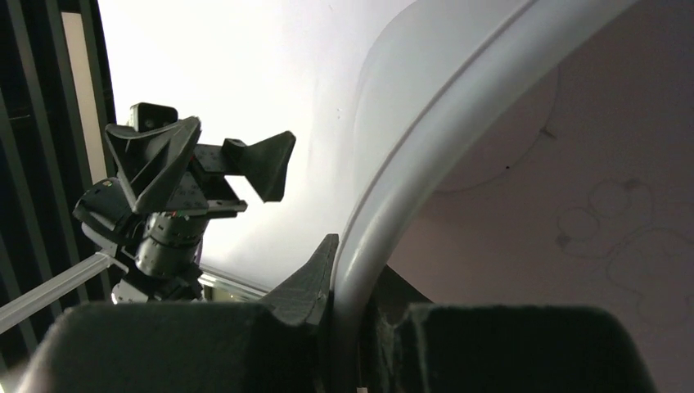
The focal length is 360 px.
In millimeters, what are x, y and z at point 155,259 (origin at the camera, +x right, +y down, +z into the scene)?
(-202, 61, 364)

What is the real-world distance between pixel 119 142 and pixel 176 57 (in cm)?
43.6

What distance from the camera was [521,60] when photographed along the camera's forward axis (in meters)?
0.06

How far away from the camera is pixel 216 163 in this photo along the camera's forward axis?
14.49 inches

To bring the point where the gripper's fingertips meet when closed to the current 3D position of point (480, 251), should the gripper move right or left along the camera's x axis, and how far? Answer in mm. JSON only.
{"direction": "right", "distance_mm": 68}

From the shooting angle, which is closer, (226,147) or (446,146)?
(446,146)

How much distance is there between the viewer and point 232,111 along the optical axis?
0.66m

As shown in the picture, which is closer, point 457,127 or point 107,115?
point 457,127

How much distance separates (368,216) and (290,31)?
566 millimetres

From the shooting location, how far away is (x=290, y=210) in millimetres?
711

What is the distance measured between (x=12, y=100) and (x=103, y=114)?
0.39m

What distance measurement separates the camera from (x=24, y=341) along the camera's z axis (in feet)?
5.99

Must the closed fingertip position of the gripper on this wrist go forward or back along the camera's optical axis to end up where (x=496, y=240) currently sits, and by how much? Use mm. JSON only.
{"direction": "forward", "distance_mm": 32}

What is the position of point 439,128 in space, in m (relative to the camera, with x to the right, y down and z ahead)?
(0.017, -0.014, 0.068)

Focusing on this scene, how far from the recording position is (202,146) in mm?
376

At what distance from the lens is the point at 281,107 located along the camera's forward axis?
2.047 ft

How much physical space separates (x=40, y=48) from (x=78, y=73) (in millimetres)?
178

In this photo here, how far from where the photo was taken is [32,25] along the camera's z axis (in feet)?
4.93

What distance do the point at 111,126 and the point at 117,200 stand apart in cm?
9.2

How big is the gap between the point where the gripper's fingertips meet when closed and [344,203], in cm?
51.3

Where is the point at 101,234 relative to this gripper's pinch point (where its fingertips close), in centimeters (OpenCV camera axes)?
(-26.0, 1.7, 21.7)

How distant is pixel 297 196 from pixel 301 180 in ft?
0.12

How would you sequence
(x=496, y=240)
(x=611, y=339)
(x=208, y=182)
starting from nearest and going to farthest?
1. (x=611, y=339)
2. (x=496, y=240)
3. (x=208, y=182)

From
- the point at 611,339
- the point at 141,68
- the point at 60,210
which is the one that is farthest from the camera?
the point at 60,210

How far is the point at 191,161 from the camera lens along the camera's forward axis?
1.164ft

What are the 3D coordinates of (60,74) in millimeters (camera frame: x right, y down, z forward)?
(-1354, -592, 1635)
